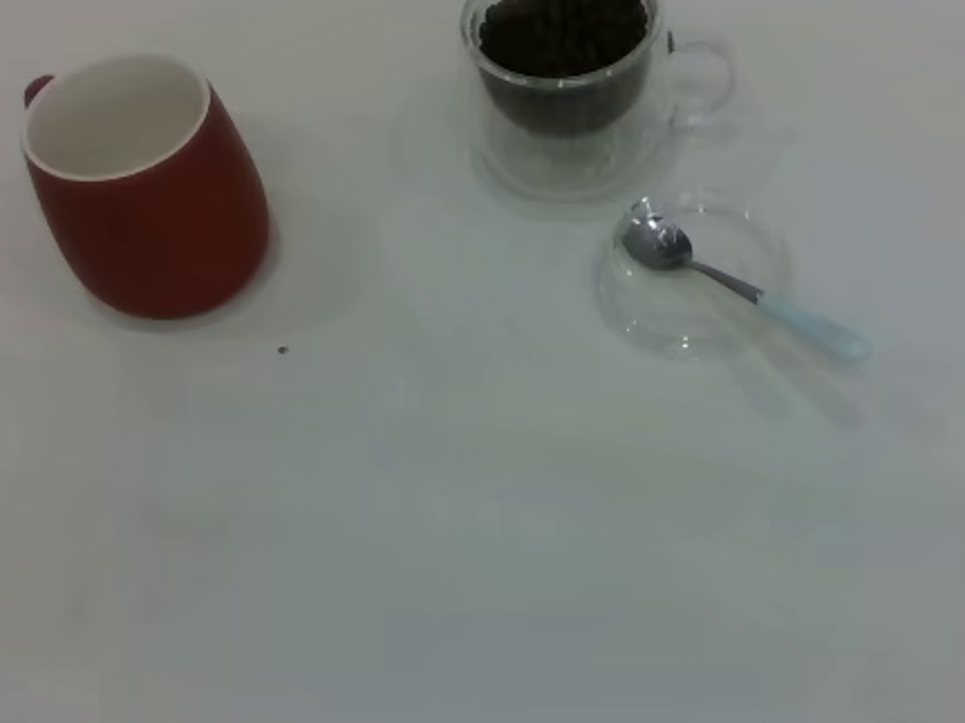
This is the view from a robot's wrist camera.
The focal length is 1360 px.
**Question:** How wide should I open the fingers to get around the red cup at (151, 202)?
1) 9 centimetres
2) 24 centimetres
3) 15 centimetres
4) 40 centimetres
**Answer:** 1) 9 centimetres

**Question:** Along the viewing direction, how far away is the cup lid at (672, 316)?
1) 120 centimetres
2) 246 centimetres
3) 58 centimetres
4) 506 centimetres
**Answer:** 3) 58 centimetres

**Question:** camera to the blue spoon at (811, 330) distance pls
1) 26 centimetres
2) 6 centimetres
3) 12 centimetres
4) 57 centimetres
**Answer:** 4) 57 centimetres

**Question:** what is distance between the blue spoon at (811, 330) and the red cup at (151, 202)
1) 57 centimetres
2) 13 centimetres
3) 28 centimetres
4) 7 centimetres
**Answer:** 3) 28 centimetres

